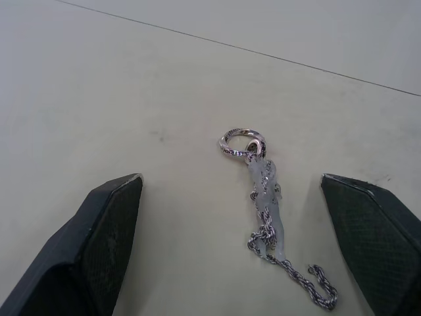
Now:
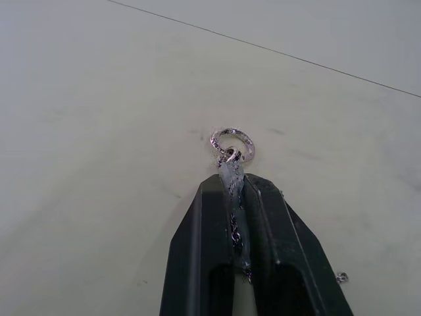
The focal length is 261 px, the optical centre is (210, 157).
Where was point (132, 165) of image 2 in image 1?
[96, 164]
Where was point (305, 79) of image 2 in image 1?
[281, 75]
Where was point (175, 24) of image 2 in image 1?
[156, 26]
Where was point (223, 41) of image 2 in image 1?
[202, 41]
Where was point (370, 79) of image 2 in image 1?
[348, 72]
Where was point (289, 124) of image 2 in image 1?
[259, 119]
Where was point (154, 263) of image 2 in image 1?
hidden
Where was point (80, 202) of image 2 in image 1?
[41, 202]
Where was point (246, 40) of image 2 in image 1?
[225, 38]
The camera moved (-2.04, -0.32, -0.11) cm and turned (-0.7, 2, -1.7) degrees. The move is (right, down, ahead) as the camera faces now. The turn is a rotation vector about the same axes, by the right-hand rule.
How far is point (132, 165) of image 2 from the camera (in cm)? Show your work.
Match in image 1: (96, 164)
Lens distortion: small
Without the rotation = (96, 164) rotated by (0.7, -2, 1.7) degrees = (85, 157)
Disparity in x = 85 - 132 = -47 px
Pixels from centre = 85 - 210 = -125 px
Depth = (focal length * move right - pixels from centre * move ahead) / disparity = (261 * (-2.04) - (-125) * (-0.11)) / (-47) = (-532.44 - 13.75) / (-47) = -546.19 / (-47) = 11.6 cm
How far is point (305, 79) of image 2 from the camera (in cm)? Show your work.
Match in image 1: (281, 75)
Lens distortion: small
Without the rotation = (281, 75) rotated by (0.7, -2, 1.7) degrees = (274, 74)
Disparity in x = 274 - 305 = -31 px
Pixels from centre = 274 - 210 = 64 px
Depth = (focal length * move right - pixels from centre * move ahead) / disparity = (261 * (-2.04) - 64 * (-0.11)) / (-31) = (-532.44 - (-7.04)) / (-31) = -525.4 / (-31) = 16.9 cm
